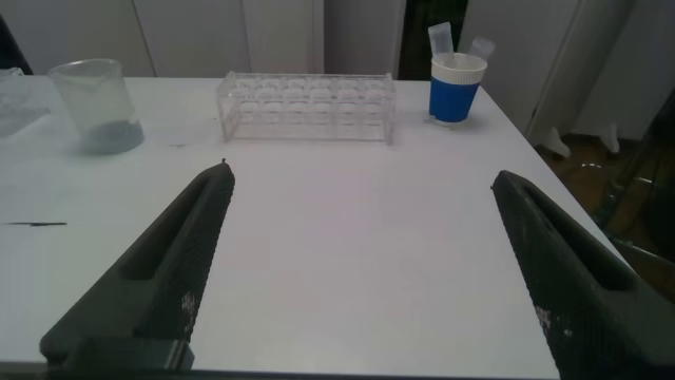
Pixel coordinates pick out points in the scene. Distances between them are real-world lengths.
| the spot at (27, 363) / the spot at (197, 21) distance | 4.3 feet |
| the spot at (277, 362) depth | 0.8 feet |
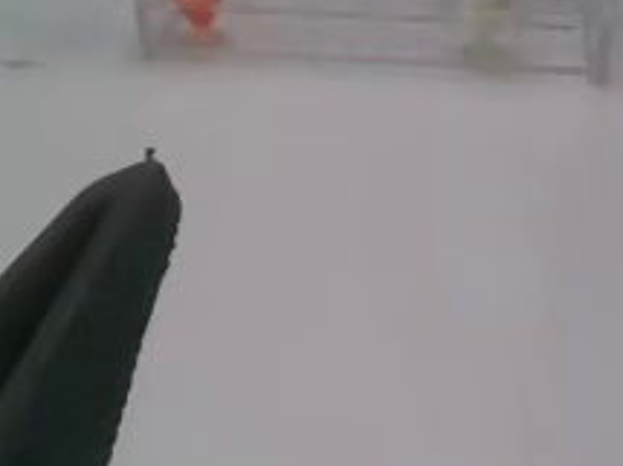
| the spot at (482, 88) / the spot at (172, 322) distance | 0.7 feet |
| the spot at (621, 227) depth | 1.2 feet |
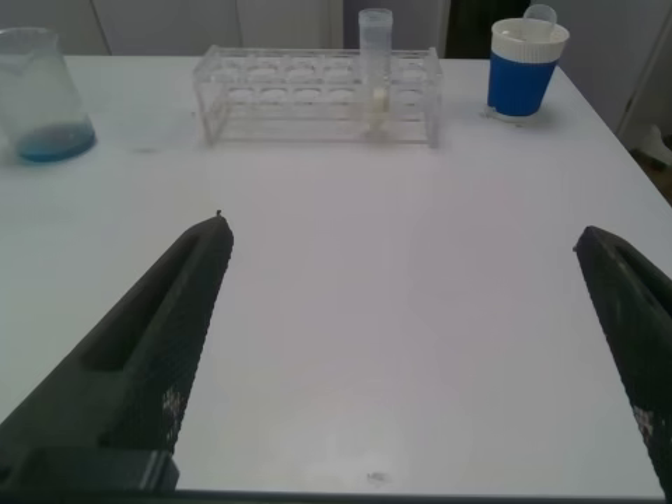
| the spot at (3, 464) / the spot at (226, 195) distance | 1.2 feet |
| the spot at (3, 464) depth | 0.2 feet |
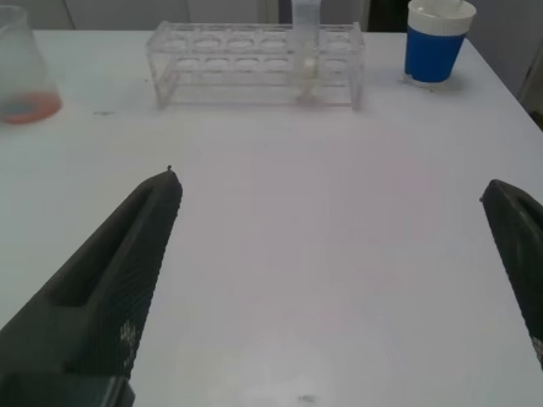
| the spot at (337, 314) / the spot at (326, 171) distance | 0.5 feet |
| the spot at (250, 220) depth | 1.1 feet |
